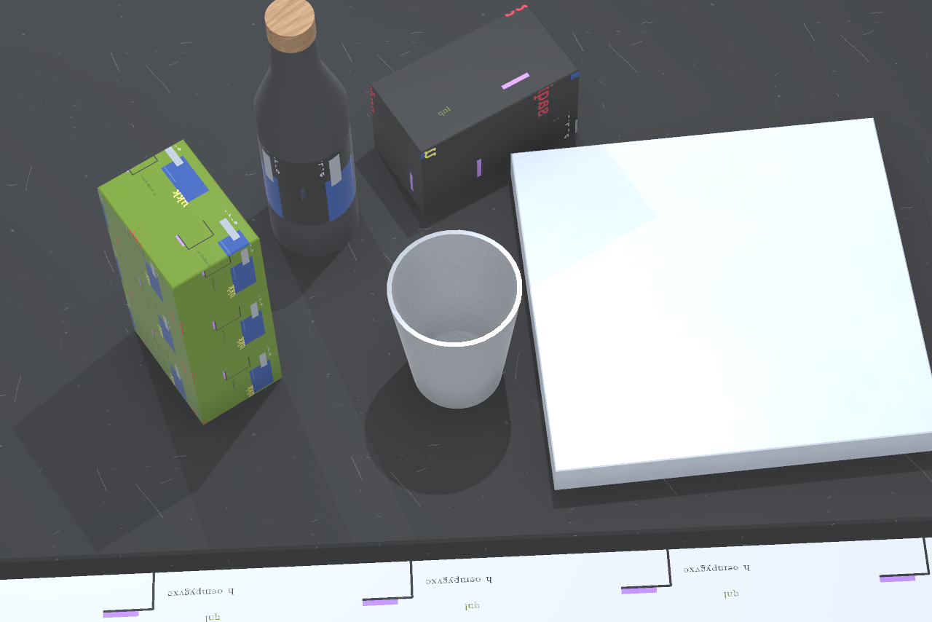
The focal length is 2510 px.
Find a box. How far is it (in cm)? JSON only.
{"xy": [193, 280], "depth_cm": 148.9}
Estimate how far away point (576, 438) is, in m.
1.59
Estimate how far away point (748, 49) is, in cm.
177.7
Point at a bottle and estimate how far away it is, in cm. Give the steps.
Location: (304, 138)
Edges: (257, 132), (350, 122)
Apparent size = √((350 − 257)² + (132 − 122)²) = 94 px
Actual size ≈ 5.9 cm
Depth = focal length × actual size ÷ apparent size = 2510 × 5.9 ÷ 94 = 157.5 cm
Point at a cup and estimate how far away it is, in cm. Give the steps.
Location: (455, 308)
Edges: (400, 337), (521, 297)
Apparent size = √((521 − 400)² + (337 − 297)²) = 127 px
Actual size ≈ 8.0 cm
Depth = focal length × actual size ÷ apparent size = 2510 × 8.0 ÷ 127 = 158.1 cm
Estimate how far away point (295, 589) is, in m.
2.47
